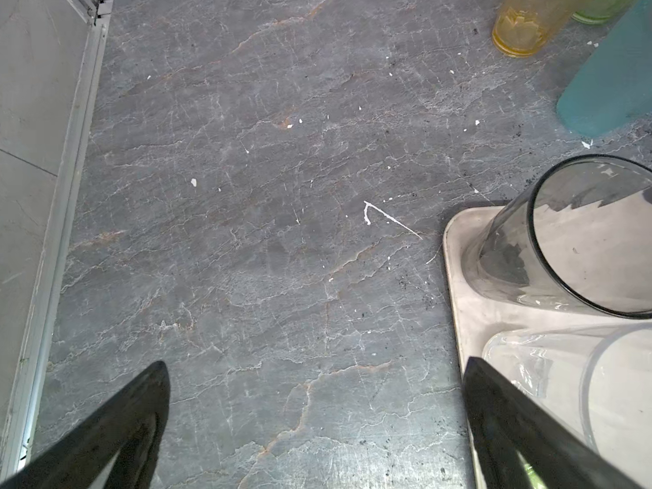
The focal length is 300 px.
- vertical end effector jog to the dimple-patterned teal tumbler at pixel (630, 62) in wrist frame: 8 cm up
- the dimple-patterned teal tumbler at pixel (630, 62) left or right of hand: Right
- approach-axis distance from the jaw tips to the dimple-patterned teal tumbler at pixel (630, 62): 20 cm
